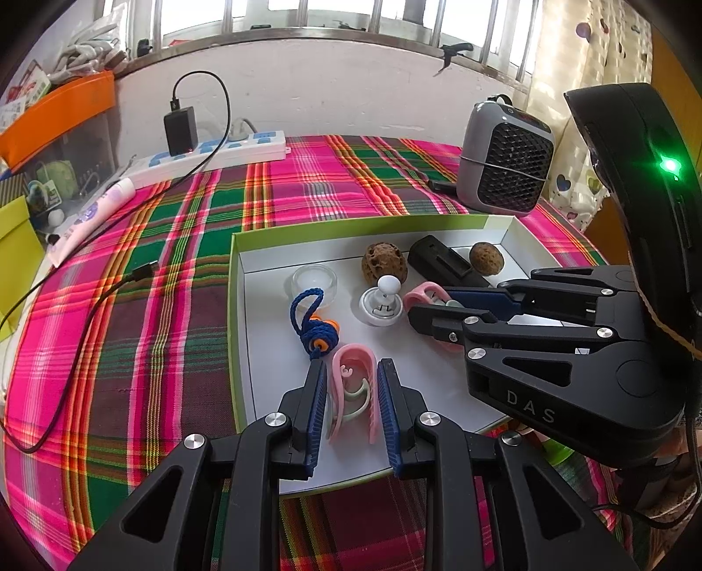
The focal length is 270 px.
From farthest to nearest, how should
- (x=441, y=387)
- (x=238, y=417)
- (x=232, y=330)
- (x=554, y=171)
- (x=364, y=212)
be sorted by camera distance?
1. (x=554, y=171)
2. (x=364, y=212)
3. (x=441, y=387)
4. (x=232, y=330)
5. (x=238, y=417)

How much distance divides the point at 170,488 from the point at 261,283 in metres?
0.14

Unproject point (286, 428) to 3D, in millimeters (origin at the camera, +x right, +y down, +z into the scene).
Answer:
(-20, 40, 75)

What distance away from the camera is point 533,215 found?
316 mm

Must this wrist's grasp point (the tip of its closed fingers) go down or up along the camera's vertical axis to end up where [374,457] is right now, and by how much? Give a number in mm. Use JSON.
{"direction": "down", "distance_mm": 40}

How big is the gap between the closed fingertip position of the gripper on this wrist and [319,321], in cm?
3.0

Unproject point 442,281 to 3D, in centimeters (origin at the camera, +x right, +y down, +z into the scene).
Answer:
(6.2, -1.2, 17.7)

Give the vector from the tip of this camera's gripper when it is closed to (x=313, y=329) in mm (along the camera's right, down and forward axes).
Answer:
(-19, -19, 6)

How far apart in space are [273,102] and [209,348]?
47.5cm

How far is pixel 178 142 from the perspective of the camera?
269 mm

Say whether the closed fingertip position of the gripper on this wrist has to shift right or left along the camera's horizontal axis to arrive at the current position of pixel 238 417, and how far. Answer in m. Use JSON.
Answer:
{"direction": "left", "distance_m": 0.042}

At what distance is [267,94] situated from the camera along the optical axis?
1.240ft

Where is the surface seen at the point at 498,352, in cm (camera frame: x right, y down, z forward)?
(5.4, 2.0, 8.8)

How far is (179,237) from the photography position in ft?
0.67

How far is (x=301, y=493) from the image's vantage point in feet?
0.24

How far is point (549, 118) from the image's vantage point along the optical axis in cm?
43.3

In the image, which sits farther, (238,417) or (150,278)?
(150,278)

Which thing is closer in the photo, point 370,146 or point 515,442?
point 515,442

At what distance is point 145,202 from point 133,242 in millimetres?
88

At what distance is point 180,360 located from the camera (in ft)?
0.43

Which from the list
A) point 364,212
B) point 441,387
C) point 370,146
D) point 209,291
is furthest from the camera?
point 370,146

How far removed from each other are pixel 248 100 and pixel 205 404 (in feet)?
1.66

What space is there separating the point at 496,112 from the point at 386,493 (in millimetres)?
317

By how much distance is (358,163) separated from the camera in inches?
13.15

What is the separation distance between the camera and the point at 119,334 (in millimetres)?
135

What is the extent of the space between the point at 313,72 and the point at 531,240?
466mm

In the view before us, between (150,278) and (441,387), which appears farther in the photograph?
(150,278)
